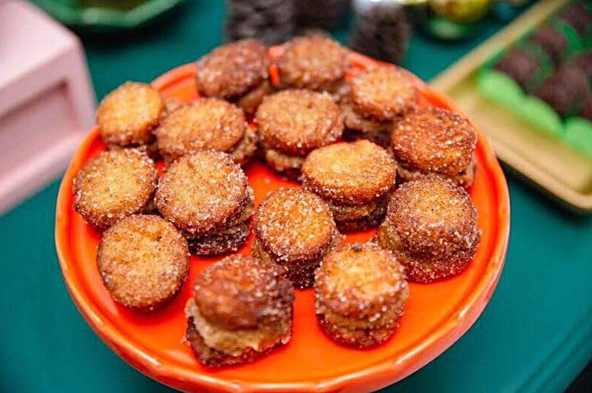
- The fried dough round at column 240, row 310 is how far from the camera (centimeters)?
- Relative to the camera, the fried dough round at column 240, row 310 sits at a depth of 40.3 cm.
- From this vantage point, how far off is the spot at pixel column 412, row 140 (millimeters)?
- Along the camera's viewing axis, the spot at pixel column 412, row 140 is 466 mm out.
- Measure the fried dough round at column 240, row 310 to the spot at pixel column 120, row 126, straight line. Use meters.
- The actual distance between the fried dough round at column 240, row 310 and the spot at pixel column 120, row 126 is close to 0.127 m.
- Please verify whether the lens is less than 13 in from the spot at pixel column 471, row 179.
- No.
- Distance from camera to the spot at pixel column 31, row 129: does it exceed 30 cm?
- Yes.
